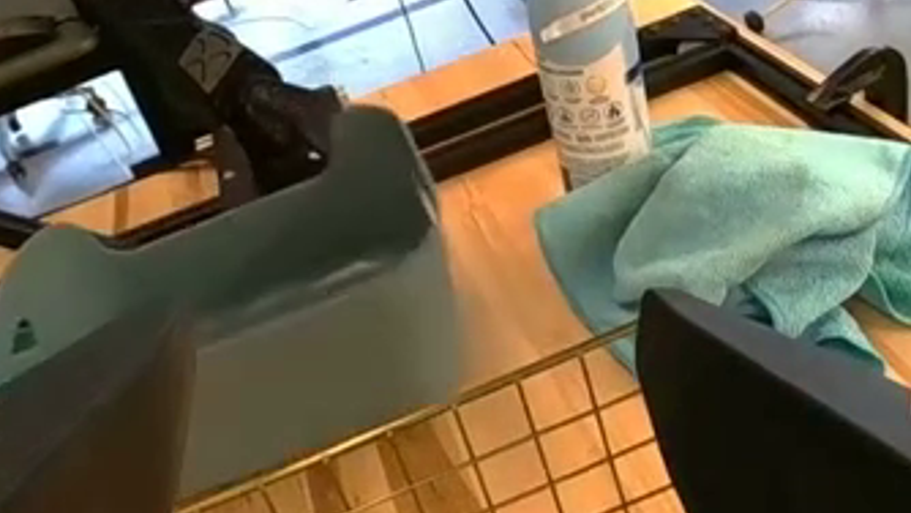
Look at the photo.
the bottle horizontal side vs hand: Right.
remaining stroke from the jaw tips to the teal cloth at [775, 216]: 329 millimetres.
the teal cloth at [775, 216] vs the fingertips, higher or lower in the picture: Higher.
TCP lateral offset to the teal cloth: Right: 215 millimetres.
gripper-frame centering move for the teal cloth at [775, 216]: Right: 215 millimetres / down: 128 millimetres.
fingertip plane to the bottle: 398 millimetres.
